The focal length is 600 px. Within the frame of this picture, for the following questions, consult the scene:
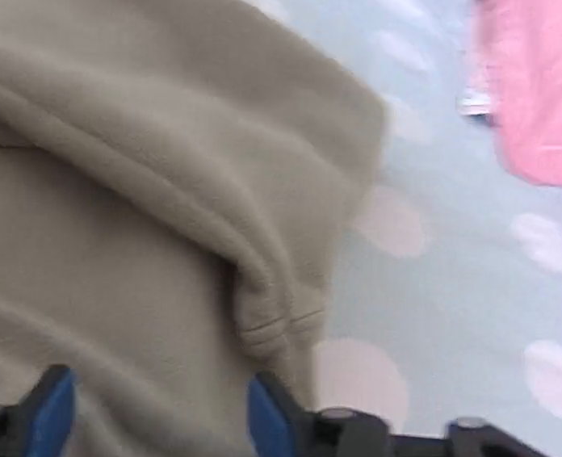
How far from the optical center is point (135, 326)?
10.89 inches

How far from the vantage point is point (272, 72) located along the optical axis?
1.356ft

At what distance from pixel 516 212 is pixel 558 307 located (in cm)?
10.7

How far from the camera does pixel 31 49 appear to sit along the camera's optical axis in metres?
0.314

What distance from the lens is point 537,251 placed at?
1.752ft

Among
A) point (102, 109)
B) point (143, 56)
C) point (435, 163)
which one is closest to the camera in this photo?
point (102, 109)

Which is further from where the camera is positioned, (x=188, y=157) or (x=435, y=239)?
(x=435, y=239)

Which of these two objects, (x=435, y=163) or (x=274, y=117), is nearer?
(x=274, y=117)

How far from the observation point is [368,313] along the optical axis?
0.389 metres

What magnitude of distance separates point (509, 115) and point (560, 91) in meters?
0.079

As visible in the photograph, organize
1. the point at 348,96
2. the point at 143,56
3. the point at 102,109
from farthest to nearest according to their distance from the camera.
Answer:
the point at 348,96 → the point at 143,56 → the point at 102,109

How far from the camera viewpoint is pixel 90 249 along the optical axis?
299 millimetres

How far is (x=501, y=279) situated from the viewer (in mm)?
479

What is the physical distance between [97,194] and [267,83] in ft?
0.495

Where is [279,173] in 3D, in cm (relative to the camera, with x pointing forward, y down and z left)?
(34.4, -3.1, 0.0)

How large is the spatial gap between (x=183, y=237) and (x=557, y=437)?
311mm

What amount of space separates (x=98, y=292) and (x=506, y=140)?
511mm

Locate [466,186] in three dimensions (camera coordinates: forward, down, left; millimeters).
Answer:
(546, -39, -175)

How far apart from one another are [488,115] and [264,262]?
1.532 ft

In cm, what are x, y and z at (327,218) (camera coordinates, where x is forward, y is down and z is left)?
(35.5, -0.6, -2.7)

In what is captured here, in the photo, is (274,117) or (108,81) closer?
(108,81)

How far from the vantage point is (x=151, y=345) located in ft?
0.897

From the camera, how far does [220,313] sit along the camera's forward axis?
0.301 metres
